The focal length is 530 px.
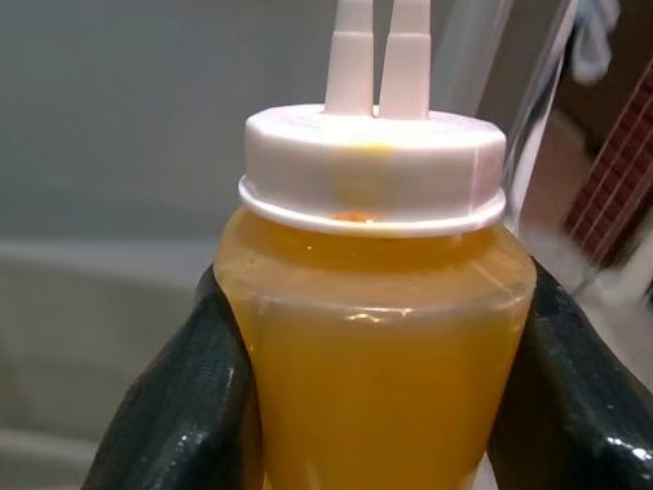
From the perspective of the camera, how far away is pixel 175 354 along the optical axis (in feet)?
0.204

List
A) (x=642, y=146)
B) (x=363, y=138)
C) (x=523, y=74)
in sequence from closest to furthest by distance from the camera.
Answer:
(x=363, y=138) < (x=523, y=74) < (x=642, y=146)

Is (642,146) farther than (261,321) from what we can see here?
Yes

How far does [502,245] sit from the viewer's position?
72mm

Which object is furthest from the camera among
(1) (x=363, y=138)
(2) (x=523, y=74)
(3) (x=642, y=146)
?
(3) (x=642, y=146)

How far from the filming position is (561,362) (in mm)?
60

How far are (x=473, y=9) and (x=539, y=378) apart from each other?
0.580 feet

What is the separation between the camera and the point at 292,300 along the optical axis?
0.198 feet

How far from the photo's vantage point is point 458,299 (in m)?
0.061

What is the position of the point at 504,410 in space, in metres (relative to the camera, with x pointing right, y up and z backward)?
(0.025, -0.023, -0.073)

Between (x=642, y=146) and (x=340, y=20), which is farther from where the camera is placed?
(x=642, y=146)

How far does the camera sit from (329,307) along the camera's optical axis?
0.059 metres

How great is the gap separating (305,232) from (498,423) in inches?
1.62

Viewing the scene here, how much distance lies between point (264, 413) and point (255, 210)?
0.086 feet

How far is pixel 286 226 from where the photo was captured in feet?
0.211

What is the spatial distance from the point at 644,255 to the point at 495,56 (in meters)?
1.195

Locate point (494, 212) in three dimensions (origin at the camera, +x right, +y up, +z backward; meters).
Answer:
(0.022, 0.004, -0.067)

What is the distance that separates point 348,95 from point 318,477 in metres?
0.051

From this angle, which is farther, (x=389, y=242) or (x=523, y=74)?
(x=523, y=74)

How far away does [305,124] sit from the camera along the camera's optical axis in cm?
6.2

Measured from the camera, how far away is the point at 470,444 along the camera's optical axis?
7.2cm

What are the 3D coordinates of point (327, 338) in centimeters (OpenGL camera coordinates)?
(0.0, -1.1, -6.0)

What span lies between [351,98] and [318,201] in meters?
0.017
